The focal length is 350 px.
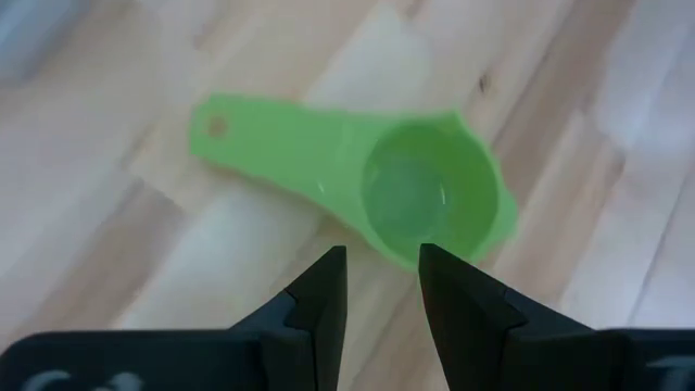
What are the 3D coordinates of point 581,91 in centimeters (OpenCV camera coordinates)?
(14.4, -6.8, 21.7)

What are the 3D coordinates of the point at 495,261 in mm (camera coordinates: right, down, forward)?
(77, 32, 186)

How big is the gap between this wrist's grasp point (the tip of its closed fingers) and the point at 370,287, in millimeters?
66

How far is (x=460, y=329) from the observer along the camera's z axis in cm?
7.6

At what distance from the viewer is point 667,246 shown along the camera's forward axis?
0.214 metres

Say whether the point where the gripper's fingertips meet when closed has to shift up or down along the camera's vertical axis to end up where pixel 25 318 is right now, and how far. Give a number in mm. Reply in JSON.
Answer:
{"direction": "down", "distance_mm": 28}

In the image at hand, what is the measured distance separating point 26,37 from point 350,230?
158 millimetres

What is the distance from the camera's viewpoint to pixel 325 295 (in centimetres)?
7.1

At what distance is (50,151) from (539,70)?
0.847 feet

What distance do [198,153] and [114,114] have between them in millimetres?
41

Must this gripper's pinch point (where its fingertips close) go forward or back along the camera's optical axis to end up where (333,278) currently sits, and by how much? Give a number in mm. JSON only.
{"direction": "back", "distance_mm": 29}

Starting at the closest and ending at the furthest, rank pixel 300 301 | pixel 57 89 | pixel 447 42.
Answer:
1. pixel 300 301
2. pixel 57 89
3. pixel 447 42

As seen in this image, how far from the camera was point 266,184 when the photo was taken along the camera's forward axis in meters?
0.168

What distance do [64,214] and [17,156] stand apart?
0.031 m

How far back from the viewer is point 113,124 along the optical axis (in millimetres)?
156

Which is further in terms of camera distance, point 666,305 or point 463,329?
point 666,305

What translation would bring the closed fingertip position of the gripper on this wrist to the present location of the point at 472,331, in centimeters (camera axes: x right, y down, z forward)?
(1.4, 0.7, -3.9)

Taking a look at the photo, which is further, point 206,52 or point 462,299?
point 206,52

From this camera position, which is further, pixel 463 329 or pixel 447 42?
pixel 447 42

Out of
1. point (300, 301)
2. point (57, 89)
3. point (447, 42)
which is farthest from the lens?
point (447, 42)

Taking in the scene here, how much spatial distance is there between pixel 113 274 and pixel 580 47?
28.9 cm

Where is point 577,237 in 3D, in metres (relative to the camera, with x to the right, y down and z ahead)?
(0.130, 0.021, 0.201)

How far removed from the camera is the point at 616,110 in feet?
0.726

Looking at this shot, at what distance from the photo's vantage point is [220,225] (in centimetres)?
16.0

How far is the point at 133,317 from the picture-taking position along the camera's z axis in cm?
14.6

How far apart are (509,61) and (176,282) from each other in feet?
0.709

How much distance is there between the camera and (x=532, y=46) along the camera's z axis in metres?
0.215
